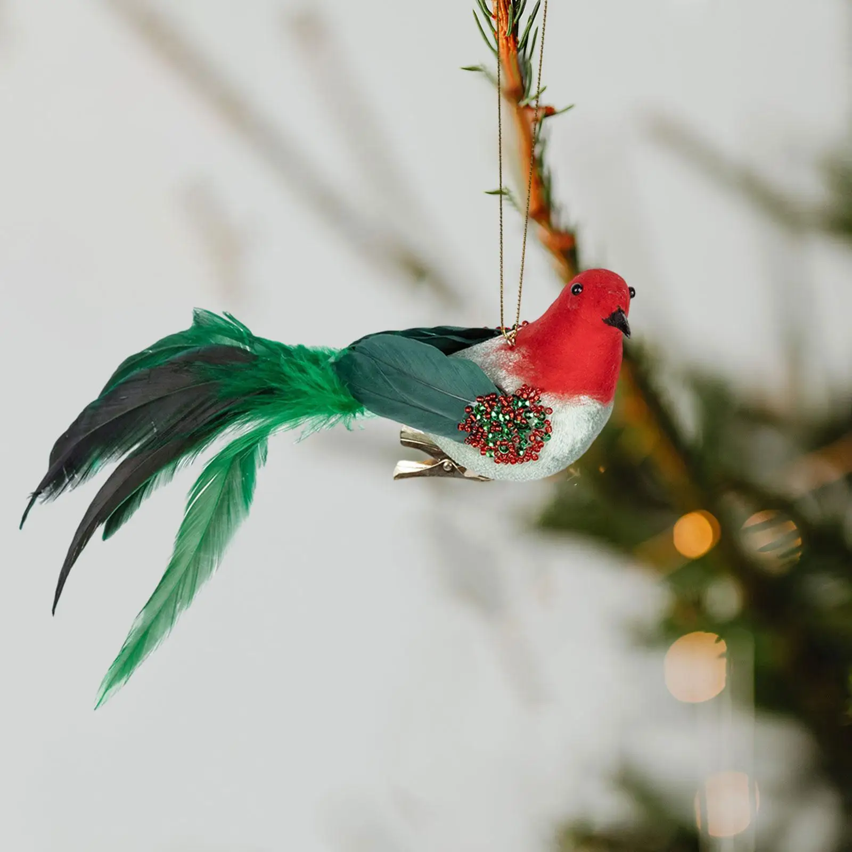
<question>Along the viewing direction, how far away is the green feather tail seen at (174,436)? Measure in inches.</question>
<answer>14.1 in</answer>
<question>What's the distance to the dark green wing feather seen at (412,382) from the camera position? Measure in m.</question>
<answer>0.358 m</answer>
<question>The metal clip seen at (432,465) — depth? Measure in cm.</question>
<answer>39.8 cm</answer>
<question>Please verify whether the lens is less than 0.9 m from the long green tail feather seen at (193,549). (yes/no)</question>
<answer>yes</answer>
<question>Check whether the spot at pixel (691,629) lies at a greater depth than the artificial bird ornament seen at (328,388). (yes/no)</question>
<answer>yes</answer>
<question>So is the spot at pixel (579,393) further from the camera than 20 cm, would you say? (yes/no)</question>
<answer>yes</answer>
